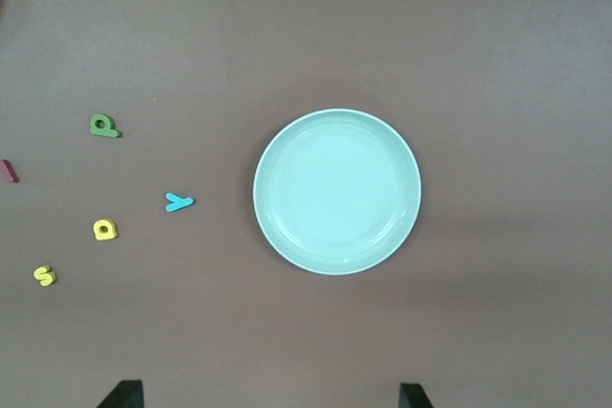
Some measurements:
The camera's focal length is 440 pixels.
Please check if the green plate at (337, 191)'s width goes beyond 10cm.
yes
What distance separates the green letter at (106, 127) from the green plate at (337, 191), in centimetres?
around 28.5cm
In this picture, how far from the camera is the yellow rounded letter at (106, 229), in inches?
around 21.6in
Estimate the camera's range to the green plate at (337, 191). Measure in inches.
around 21.0in
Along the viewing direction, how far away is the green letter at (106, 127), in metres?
around 0.510m
